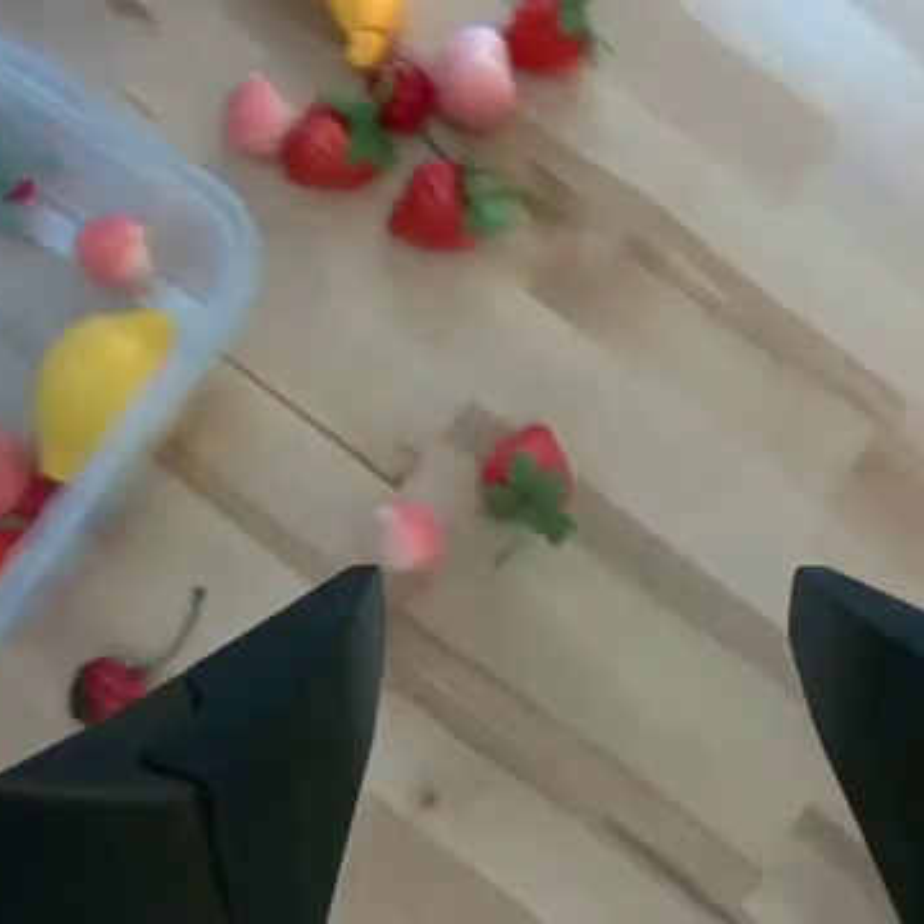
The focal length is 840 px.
If the strawberry at (340, 150) were pushed directly away from the pink berry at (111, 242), would it move to the left or right in the image? Answer: right
If the robot was trying to centre the yellow lemon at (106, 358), did its aim overshoot to the right? Answer: yes
Pushing the strawberry at (340, 150) in a straight line until it touches the pink berry: which way does the strawberry at (340, 150) travel in the camera's view, left or right? Answer: left
Taking x to grow rightward, would the offset dx = x_object - x_centre for the yellow lemon be negative or positive? Answer: negative
